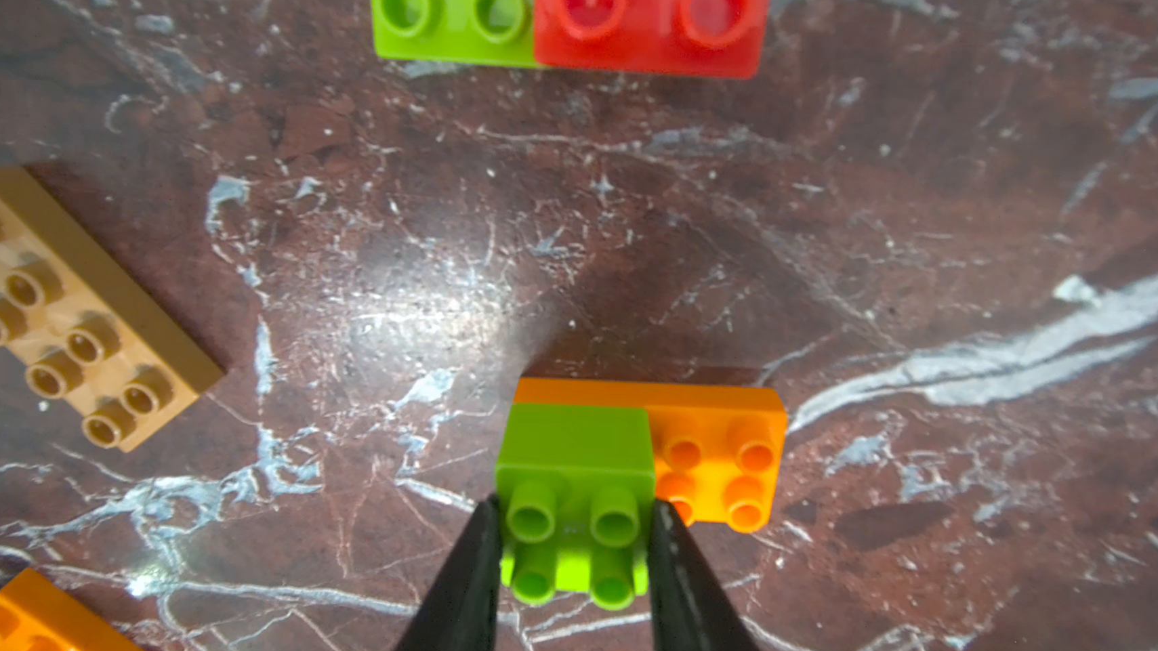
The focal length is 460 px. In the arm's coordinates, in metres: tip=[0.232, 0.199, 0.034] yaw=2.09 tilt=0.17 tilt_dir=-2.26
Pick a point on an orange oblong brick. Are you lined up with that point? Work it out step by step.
Orange oblong brick: pixel (34, 629)
Going straight down, the gripper lands at: (575, 523)
Offset right in the picture ≈ -0.178 m
Offset up in the picture ≈ -0.076 m
Picture right, in the arm's axes = (cos(yaw), sin(yaw)) = (cos(2.09), sin(2.09)) = (-0.496, 0.868)
Picture up, in the arm's axes = (-sin(yaw), cos(yaw)) = (-0.868, -0.496)
Move = offset right * picture right + offset up * picture up = -0.178 * (-0.496, 0.868) + (-0.076) * (-0.868, -0.496) = (0.154, -0.117) m
Target = tip + move = (0.232, 0.199) + (0.154, -0.117) = (0.386, 0.082) m
Length of the move = sqrt(0.154^2 + (-0.117)^2) = 0.193 m
Lined up (within 0.02 m)? 0.193 >= 0.02, so no
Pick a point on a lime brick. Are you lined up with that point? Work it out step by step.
Lime brick: pixel (576, 463)
Going straight down, the gripper lands at: (575, 523)
Offset right in the picture ≈ 0.000 m
Offset up in the picture ≈ 0.015 m
Picture right, in the arm's axes = (cos(yaw), sin(yaw)) = (cos(2.09), sin(2.09)) = (-0.496, 0.868)
Picture up, in the arm's axes = (-sin(yaw), cos(yaw)) = (-0.868, -0.496)
Move = offset right * picture right + offset up * picture up = 0.000 * (-0.496, 0.868) + 0.015 * (-0.868, -0.496) = (-0.013, -0.007) m
Target = tip + move = (0.232, 0.199) + (-0.013, -0.007) = (0.219, 0.192) m
Length of the move = sqrt((-0.013)^2 + (-0.007)^2) = 0.015 m
Lined up (within 0.02 m)? 0.015 < 0.02, so yes
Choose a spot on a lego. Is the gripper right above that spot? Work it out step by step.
Lego: pixel (47, 299)
Going straight down, the gripper lands at: (575, 523)
Offset right in the picture ≈ -0.122 m
Offset up in the picture ≈ 0.037 m
Picture right, in the arm's axes = (cos(yaw), sin(yaw)) = (cos(2.09), sin(2.09)) = (-0.496, 0.868)
Picture up, in the arm's axes = (-sin(yaw), cos(yaw)) = (-0.868, -0.496)
Move = offset right * picture right + offset up * picture up = -0.122 * (-0.496, 0.868) + 0.037 * (-0.868, -0.496) = (0.028, -0.124) m
Target = tip + move = (0.232, 0.199) + (0.028, -0.124) = (0.260, 0.075) m
Length of the move = sqrt(0.028^2 + (-0.124)^2) = 0.127 m
Lined up (within 0.02 m)? 0.127 >= 0.02, so no
